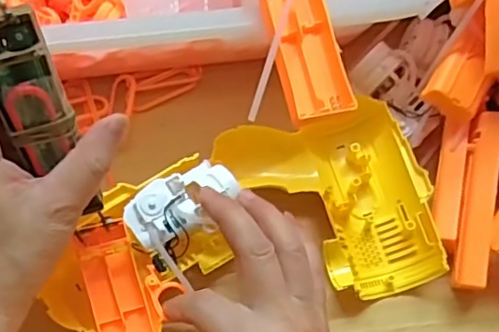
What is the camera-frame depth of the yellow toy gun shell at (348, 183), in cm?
37.8
